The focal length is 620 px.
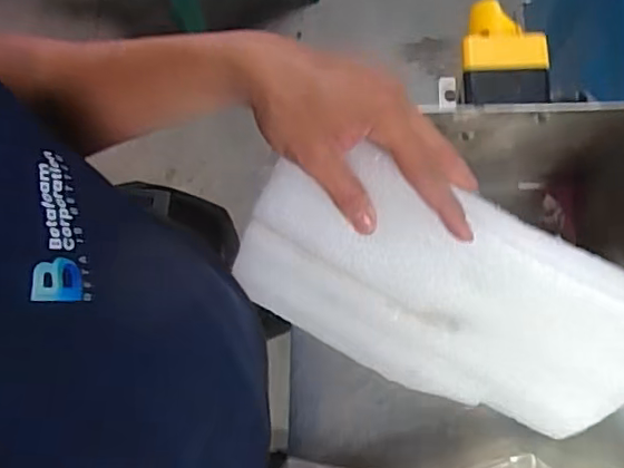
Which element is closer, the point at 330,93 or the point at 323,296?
the point at 330,93

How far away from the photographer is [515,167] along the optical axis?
2.136 feet

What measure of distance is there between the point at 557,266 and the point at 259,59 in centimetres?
23.2

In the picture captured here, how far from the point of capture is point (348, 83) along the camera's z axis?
0.378 meters

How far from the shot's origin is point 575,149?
1.944 ft

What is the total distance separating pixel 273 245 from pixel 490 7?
0.925 ft

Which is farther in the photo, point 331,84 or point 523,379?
point 523,379

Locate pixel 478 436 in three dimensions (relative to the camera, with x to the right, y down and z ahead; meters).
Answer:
(0.195, 0.236, 0.715)

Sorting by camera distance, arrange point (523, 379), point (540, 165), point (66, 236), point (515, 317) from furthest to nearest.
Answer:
point (540, 165) > point (523, 379) > point (515, 317) > point (66, 236)

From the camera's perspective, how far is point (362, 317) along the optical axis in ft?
1.607

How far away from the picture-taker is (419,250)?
1.364ft

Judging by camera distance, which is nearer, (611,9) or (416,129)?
(416,129)

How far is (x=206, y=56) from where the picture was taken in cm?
40.5

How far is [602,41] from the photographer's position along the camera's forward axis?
674mm

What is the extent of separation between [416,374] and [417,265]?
137 mm

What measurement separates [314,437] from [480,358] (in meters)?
0.267

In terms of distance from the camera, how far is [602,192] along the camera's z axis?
0.678 meters

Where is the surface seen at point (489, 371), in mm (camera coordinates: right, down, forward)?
(137, 106, 472)

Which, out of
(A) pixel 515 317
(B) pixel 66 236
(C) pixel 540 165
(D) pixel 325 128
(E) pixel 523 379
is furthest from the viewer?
(C) pixel 540 165

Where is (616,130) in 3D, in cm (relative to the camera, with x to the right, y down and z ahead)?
(27.3, -9.2, 53.9)

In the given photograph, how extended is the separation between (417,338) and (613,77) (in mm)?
397

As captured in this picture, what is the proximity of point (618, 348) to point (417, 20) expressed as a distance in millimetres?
1703

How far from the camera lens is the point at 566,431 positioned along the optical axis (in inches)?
19.14
